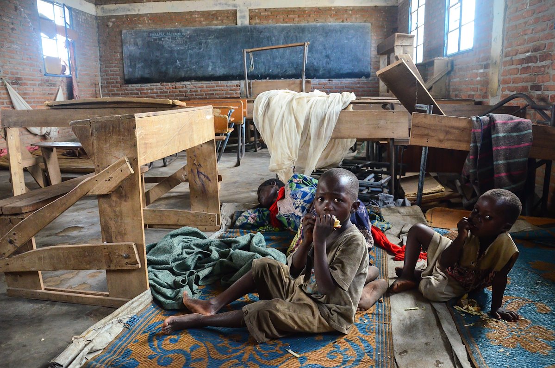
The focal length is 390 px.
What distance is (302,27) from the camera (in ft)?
32.2

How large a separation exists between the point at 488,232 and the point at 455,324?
0.44 metres

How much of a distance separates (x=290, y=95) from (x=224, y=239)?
1753mm

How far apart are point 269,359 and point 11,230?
1.43 meters

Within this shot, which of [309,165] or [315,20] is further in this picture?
[315,20]

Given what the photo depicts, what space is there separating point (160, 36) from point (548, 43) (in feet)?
29.0

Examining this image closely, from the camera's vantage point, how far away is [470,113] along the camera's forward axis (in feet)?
14.3

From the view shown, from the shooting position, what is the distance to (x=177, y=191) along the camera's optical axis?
4676 mm

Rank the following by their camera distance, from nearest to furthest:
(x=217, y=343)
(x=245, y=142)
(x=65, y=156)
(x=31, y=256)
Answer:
(x=217, y=343)
(x=31, y=256)
(x=65, y=156)
(x=245, y=142)

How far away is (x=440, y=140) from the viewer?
3111 millimetres

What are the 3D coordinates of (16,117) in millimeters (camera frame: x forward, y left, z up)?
(3129, 2071, 523)

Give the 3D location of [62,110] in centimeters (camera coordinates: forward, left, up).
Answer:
(294, 160, 55)

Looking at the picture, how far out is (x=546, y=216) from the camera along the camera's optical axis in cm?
329

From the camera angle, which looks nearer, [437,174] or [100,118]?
[100,118]

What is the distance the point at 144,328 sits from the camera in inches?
68.2

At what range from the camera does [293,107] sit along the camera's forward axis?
365 cm

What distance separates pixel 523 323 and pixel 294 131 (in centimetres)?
236

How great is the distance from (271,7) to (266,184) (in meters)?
7.72

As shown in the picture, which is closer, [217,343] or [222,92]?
[217,343]

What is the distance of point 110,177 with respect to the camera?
1.79 metres

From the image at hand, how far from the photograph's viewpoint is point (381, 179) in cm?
441

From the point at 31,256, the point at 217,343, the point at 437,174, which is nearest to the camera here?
the point at 217,343

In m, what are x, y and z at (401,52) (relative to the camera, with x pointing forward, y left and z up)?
(7.52, -2.35, 2.50)
